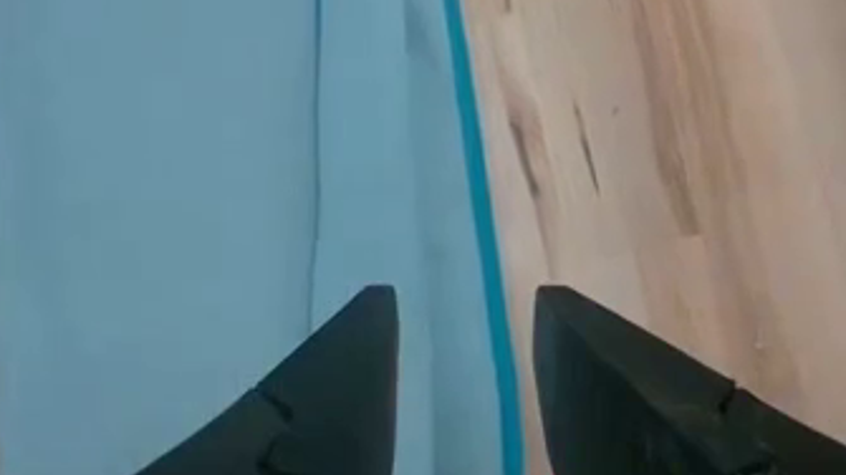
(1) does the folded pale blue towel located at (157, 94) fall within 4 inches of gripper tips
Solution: no
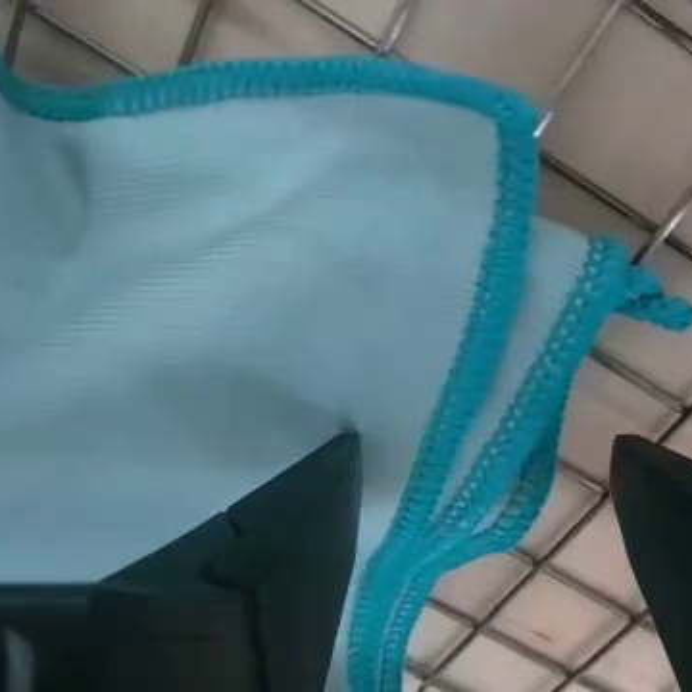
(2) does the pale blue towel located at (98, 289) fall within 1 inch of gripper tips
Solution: no
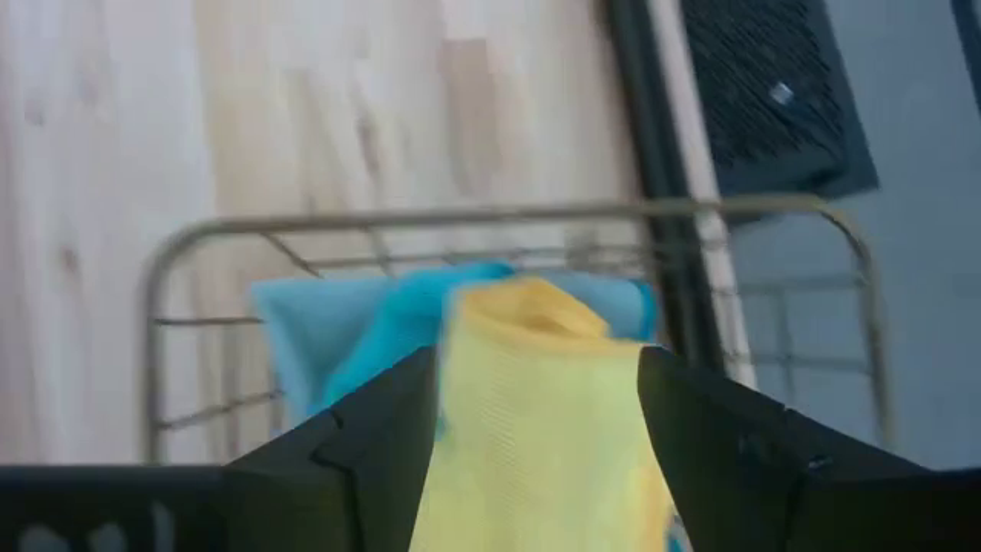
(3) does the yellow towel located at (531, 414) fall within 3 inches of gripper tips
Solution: yes
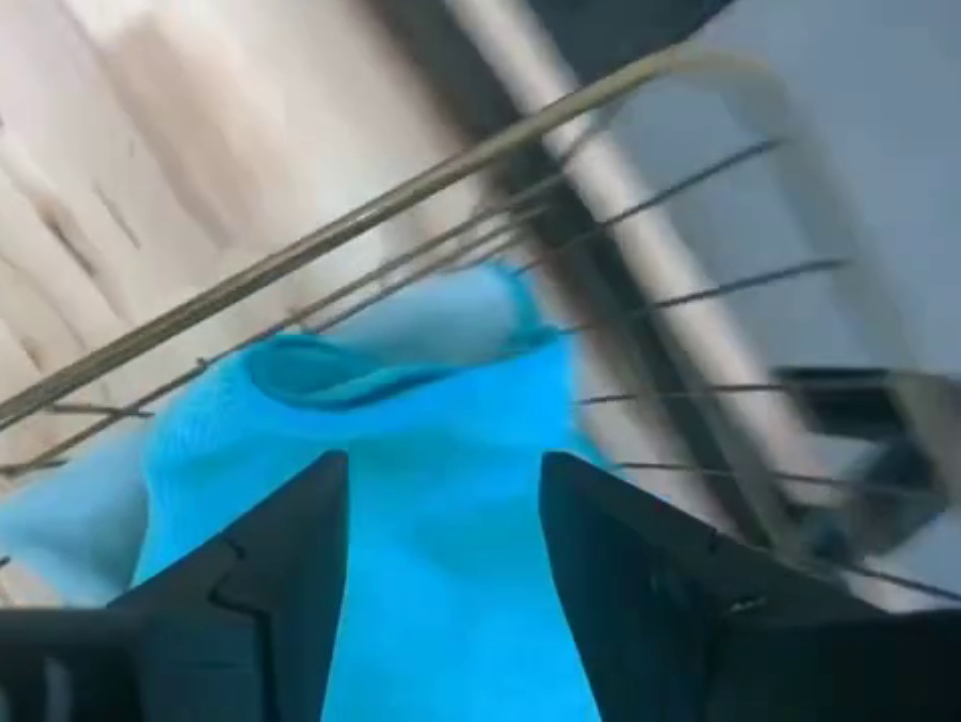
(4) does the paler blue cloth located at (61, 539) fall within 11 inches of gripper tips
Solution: yes
